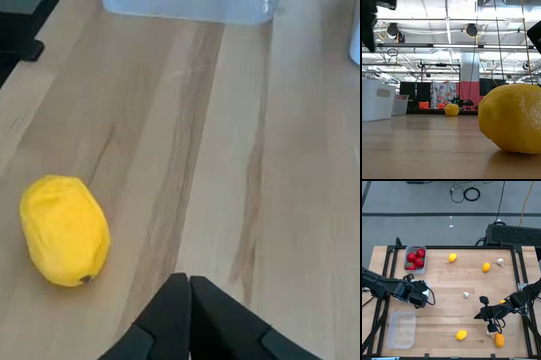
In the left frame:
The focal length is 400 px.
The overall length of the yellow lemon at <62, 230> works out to 2.6 in.
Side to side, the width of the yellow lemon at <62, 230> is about 1.8 in.
